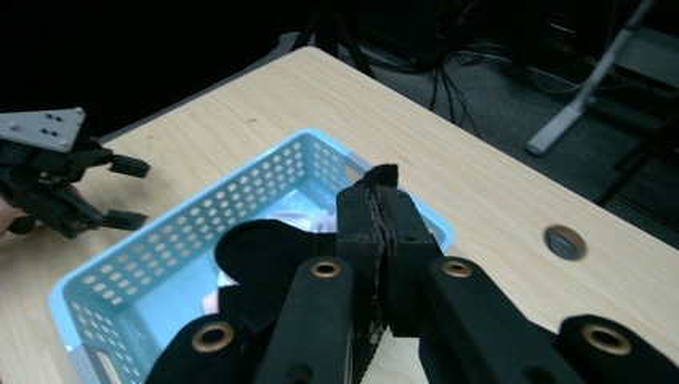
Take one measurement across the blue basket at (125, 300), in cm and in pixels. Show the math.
Physical size ≈ 29.9 cm
Edge pixels: (70, 358), (324, 133)
Size in pixels = √((324 − 70)² + (358 − 133)²) = 339 px
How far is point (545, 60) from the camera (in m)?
1.72
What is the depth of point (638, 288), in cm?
37.6
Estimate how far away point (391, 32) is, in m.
1.75
